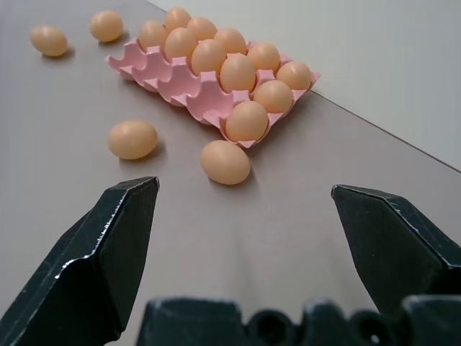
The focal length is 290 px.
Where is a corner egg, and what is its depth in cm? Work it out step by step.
Pixel: (225, 161)
Endpoints: (201, 162), (250, 162)
Size in pixels = 250 − 201 = 49 px
True size ≈ 4.5 cm
Distance from the camera = focal length × true size / size in pixels = 290 × 4.5 / 49 = 26.6 cm
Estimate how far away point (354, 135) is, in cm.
30.4
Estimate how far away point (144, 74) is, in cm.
34.7
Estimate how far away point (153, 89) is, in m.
0.334
